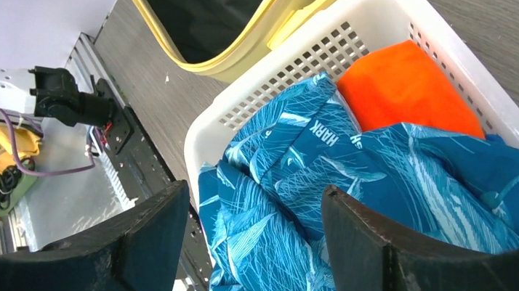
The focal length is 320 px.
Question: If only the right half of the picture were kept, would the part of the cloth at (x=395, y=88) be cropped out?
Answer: No.

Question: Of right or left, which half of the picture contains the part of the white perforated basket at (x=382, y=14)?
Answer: Right.

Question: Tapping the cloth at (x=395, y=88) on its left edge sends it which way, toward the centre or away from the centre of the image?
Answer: Away from the centre.

